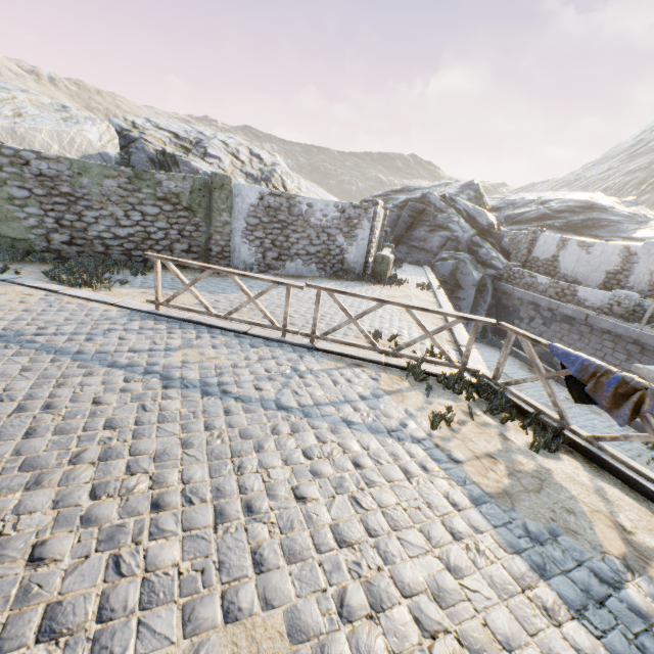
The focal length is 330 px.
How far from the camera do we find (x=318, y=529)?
2.87m

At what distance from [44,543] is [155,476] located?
860 mm

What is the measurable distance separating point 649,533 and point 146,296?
31.0 feet

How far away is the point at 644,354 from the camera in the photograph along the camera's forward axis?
12164 millimetres

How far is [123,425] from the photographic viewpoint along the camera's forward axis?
12.3 ft

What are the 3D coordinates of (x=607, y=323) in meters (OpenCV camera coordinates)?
(11.43, -0.15, 13.32)

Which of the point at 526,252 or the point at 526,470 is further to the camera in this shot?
the point at 526,252

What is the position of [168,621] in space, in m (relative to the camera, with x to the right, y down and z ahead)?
(-1.03, 1.91, 2.12)

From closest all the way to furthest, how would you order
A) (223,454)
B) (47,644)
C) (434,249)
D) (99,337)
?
(47,644)
(223,454)
(99,337)
(434,249)

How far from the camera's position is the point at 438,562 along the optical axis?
2.74 meters

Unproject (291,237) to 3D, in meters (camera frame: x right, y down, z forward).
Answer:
(-1.33, -3.38, 12.37)

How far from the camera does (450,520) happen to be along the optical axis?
315 cm

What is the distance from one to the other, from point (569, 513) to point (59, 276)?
10.6 meters

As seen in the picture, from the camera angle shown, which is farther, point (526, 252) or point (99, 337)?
point (526, 252)

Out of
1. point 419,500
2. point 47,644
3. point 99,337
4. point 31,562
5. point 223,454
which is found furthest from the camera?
point 99,337

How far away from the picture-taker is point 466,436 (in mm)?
4461

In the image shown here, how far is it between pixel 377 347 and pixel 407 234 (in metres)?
18.2

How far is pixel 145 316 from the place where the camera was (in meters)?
6.87

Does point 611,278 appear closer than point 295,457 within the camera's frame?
No

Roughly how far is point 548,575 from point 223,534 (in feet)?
9.05

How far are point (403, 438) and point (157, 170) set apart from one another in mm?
13428

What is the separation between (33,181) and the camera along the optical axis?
357 inches

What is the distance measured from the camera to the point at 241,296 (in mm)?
9125
